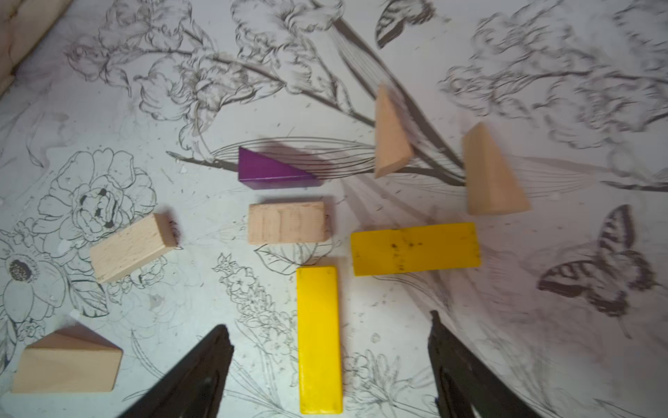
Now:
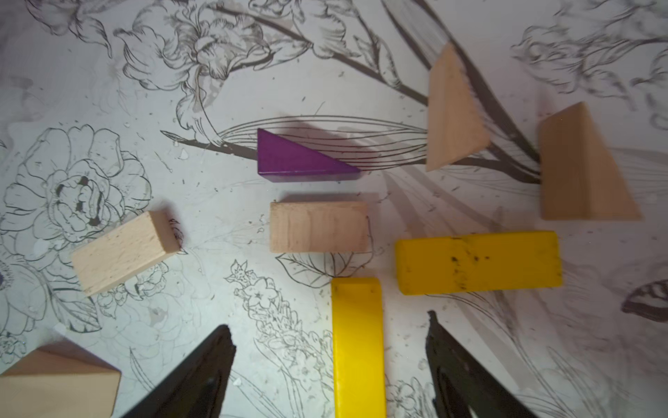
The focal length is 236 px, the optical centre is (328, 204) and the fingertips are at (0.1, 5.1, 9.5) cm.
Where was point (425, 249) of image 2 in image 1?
[370, 238]
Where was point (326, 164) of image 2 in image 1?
[293, 173]
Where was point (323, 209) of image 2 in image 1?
[290, 208]
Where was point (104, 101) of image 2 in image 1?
[123, 129]
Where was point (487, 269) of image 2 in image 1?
[420, 253]
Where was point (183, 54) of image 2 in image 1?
[186, 93]
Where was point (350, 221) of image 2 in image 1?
[311, 217]
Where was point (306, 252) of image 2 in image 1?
[277, 244]
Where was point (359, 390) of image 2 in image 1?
[318, 361]
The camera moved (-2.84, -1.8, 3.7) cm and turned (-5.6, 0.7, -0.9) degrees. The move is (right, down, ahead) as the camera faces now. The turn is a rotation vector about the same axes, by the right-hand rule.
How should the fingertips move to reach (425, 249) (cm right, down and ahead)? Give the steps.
Match in image 1: (370, 238)
Lens distortion: small
Corrected for the turn = (370, 238) rotated by (5.6, -0.7, 0.9) degrees = (366, 215)
Parallax in x = 366 − 425 = -59 px
Pixels from centre = 366 − 328 = 38 px
Depth = (focal length × move right − pixels from centre × move ahead) / parallax = (236 × (-2.84) − 38 × 3.7) / (-59) = (-670.24 − 140.6) / (-59) = -810.84 / (-59) = 13.7 cm
Right of the camera ≈ 5.6 cm
Down from the camera ≈ 2.4 cm
Offset = (right, down, depth) − fingertips = (5.6, 2.4, 13.7) − (0.1, 5.1, 9.5) = (5.5, -2.7, 4.2) cm
Would the fingertips close on that exact spot? no
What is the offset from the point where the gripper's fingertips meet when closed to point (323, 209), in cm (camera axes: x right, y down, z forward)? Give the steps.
Match in image 1: (290, 208)
Lens distortion: small
Corrected for the turn = (290, 208) rotated by (5.6, -0.7, 0.9) degrees = (287, 184)
Parallax in x = 287 − 323 = -36 px
Pixels from centre = 287 − 328 = -41 px
Depth = (focal length × move right − pixels from centre × move ahead) / parallax = (236 × (-2.84) − (-41) × 3.7) / (-36) = (-670.24 − (-151.7)) / (-36) = -518.54 / (-36) = 14.4 cm
Right of the camera = (x − centre x) × depth / focal length = (323 − 328) × 14.4 / 236 = -0.3 cm
Down from the camera = (y − centre y) × depth / focal length = (209 − 204) × 14.4 / 236 = 0.3 cm
Offset = (right, down, depth) − fingertips = (-0.3, 0.3, 14.4) − (0.1, 5.1, 9.5) = (-0.4, -4.8, 4.9) cm
Would the fingertips close on that exact spot? no
